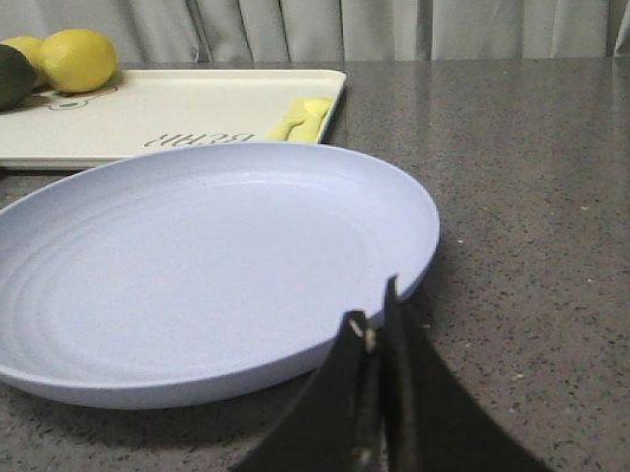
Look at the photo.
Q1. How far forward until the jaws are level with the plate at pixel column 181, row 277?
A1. about 6.4 inches

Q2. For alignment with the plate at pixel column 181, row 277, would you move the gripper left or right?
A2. left

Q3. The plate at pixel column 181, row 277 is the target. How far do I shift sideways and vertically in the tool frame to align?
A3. 3.9 inches to the left and 2.8 inches down

